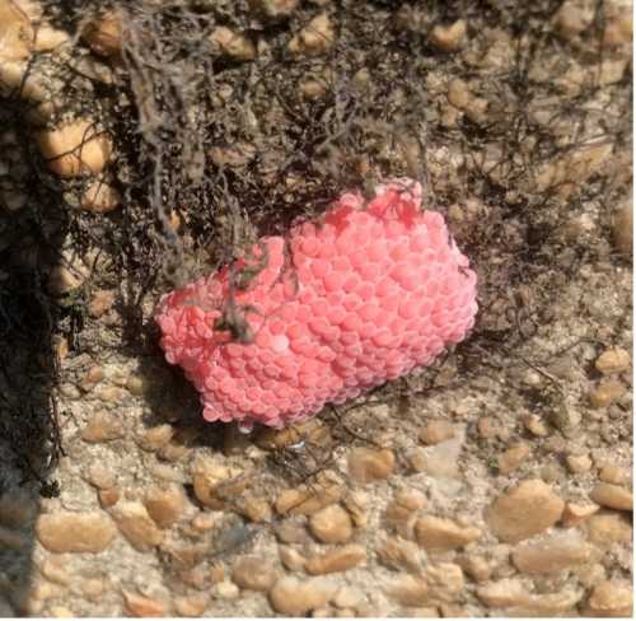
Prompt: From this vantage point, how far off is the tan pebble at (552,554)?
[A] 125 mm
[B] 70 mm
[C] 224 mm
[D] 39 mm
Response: C

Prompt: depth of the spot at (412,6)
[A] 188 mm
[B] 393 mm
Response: A

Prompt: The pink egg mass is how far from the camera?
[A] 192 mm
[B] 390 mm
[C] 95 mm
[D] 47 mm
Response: A

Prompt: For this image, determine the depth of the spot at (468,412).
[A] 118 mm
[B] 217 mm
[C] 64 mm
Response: B

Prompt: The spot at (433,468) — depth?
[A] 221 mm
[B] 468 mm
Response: A

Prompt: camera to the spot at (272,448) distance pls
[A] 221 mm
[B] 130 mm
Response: A

